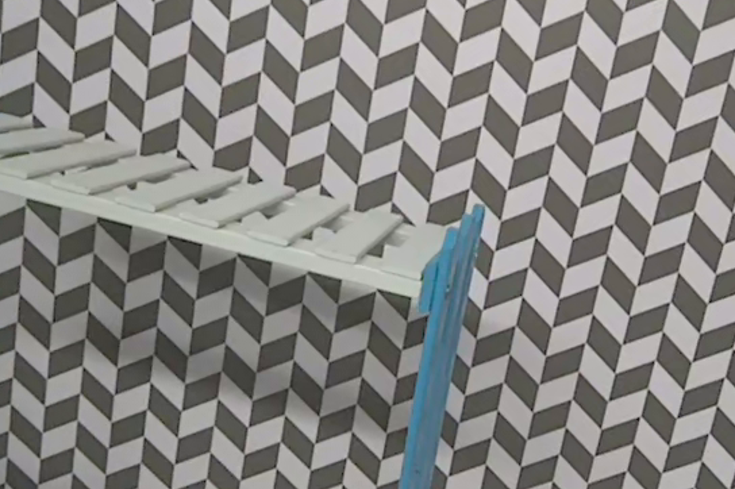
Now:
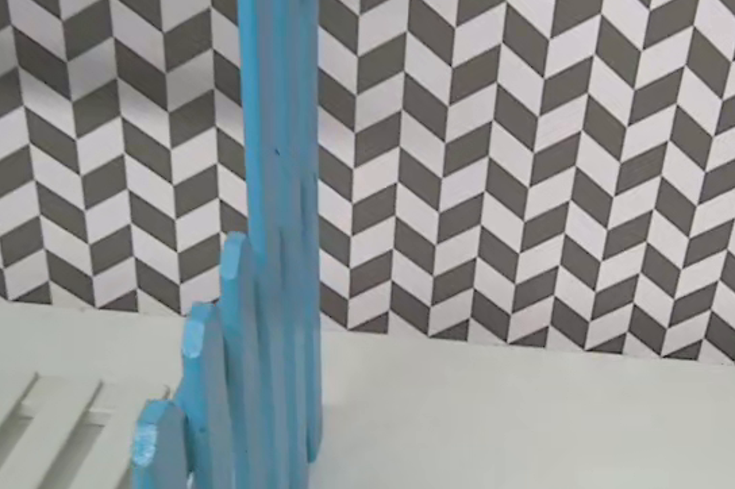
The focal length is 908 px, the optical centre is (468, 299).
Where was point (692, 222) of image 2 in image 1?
out of view
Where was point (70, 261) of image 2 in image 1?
out of view
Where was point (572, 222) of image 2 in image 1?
out of view
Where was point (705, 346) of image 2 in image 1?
out of view
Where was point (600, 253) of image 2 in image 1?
out of view
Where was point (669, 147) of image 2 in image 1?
out of view
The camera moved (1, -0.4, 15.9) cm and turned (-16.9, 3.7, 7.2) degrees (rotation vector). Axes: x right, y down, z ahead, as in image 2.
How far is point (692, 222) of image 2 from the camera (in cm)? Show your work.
In image 1: out of view, so can't triangulate
Depth ≈ 53.4 cm
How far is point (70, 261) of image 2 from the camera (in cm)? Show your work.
In image 1: out of view, so can't triangulate
Depth ≈ 51.5 cm
